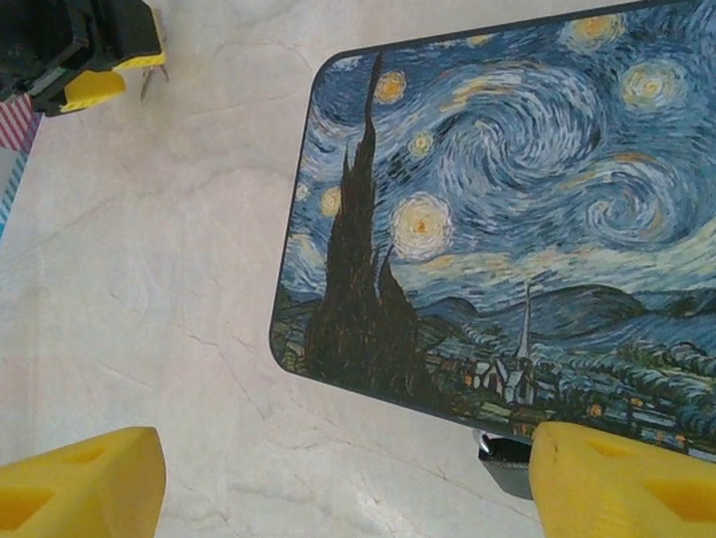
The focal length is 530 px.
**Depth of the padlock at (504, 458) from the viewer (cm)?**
roughly 19.9 cm

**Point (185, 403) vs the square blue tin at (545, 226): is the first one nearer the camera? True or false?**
false

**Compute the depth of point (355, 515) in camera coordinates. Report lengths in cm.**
roughly 26.4 cm

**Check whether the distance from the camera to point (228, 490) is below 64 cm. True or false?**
true

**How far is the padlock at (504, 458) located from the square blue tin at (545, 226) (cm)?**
roughly 9.4 cm

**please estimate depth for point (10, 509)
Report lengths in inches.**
roughly 2.8 in

